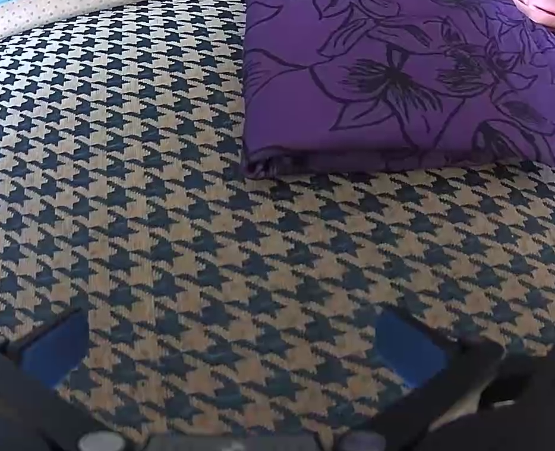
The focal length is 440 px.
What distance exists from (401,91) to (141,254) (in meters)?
0.18

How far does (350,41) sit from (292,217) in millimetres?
129

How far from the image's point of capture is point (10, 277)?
24.2cm

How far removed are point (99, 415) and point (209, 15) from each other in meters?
0.35

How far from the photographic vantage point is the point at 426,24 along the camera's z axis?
0.28m

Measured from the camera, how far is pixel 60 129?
30.5 cm

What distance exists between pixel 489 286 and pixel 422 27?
181 mm

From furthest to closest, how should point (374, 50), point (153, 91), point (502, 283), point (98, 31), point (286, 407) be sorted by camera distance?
point (98, 31) → point (153, 91) → point (374, 50) → point (502, 283) → point (286, 407)

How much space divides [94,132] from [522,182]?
31.0cm

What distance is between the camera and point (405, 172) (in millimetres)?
285

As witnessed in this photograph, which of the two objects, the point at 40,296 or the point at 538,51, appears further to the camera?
the point at 538,51

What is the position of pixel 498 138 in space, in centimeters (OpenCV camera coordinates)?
(13.7, -5.2, 24.7)

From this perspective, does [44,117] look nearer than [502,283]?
No

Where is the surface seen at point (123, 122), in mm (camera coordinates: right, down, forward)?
(-112, -76, 308)

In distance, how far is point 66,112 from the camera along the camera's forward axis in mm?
313

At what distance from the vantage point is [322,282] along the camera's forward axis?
242mm

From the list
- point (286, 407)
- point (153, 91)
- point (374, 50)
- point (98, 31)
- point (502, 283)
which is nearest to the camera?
point (286, 407)

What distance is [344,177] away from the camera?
0.28 m

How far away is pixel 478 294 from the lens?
23.4cm

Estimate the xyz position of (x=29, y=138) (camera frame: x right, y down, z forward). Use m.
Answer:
(-0.190, -0.067, 0.300)

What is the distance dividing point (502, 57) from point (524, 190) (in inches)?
4.18

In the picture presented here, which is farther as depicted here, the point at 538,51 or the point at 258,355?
the point at 538,51

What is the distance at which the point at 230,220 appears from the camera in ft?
0.88
